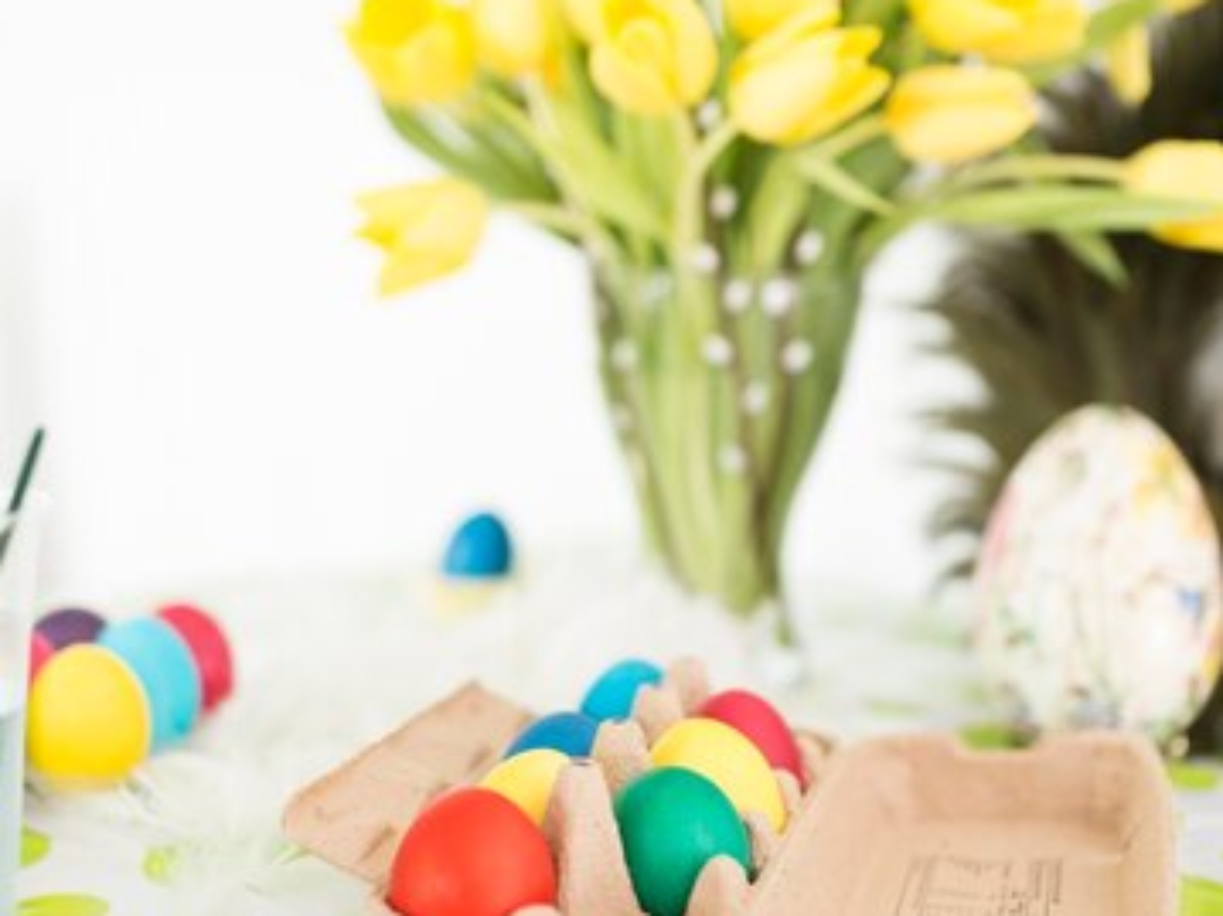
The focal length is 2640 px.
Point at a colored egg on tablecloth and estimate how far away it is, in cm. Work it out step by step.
Position in the image: (1102, 583)
Opposite edges: (1102, 406), (1102, 727)
Size in pixels = 727 - 406 = 321 px
Real size ≈ 12.2 cm
Distance from the camera = focal length · real size / size in pixels = 2640 · 12.2 / 321 = 100.3 cm
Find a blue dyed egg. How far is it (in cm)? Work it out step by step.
Position in the image: (161, 672)
Opposite edges: (131, 621), (189, 730)
Size in pixels = √((189 - 131)² + (730 - 621)²) = 123 px
Real size ≈ 4.7 cm
Distance from the camera = focal length · real size / size in pixels = 2640 · 4.7 / 123 = 100.9 cm
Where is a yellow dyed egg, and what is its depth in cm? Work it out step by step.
Position in the image: (86, 720)
Opposite edges: (86, 645), (90, 788)
Size in pixels = √((90 - 86)² + (788 - 645)²) = 143 px
Real size ≈ 5.1 cm
Distance from the camera = focal length · real size / size in pixels = 2640 · 5.1 / 143 = 94.2 cm
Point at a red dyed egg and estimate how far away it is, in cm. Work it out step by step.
Position in the image: (471, 859)
Opposite edges: (390, 876), (546, 849)
Size in pixels = √((546 - 390)² + (876 - 849)²) = 158 px
Real size ≈ 4.5 cm
Distance from the camera = focal length · real size / size in pixels = 2640 · 4.5 / 158 = 75.2 cm
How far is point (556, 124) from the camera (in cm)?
104.9
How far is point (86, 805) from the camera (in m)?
0.935
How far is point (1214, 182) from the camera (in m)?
1.000
